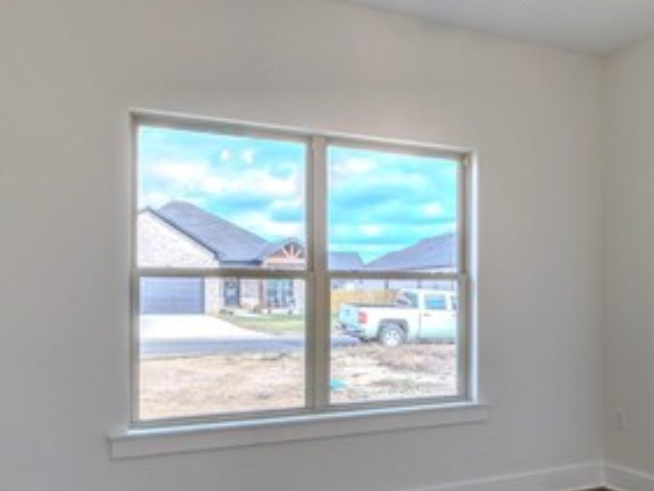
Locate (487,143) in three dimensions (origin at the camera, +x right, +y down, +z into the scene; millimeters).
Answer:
(973, -608, 4010)

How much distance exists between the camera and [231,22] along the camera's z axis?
3560 mm

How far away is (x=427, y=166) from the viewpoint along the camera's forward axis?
4.00m

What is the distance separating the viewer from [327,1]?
3.73 metres

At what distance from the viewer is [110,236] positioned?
3.32 metres

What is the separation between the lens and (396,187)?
12.9 ft

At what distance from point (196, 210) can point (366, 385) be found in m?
1.29

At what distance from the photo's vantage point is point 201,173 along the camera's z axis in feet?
11.7

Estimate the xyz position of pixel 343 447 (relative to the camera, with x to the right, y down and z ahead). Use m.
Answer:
(0.10, 1.08, 3.58)

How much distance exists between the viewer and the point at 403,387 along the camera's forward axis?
12.6ft

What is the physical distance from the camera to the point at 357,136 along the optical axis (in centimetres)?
375

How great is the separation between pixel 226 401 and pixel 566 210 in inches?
92.9

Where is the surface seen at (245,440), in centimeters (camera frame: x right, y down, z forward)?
(-38, 97, 340)

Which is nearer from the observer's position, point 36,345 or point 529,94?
point 36,345

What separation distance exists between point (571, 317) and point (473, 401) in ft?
2.85

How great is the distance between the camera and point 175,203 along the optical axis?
11.5 ft

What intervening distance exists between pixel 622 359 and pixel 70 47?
3.44 m

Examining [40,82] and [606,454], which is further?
[606,454]

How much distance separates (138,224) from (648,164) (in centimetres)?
290

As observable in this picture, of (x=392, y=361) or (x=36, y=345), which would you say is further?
(x=392, y=361)

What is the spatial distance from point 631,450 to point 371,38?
2905 mm
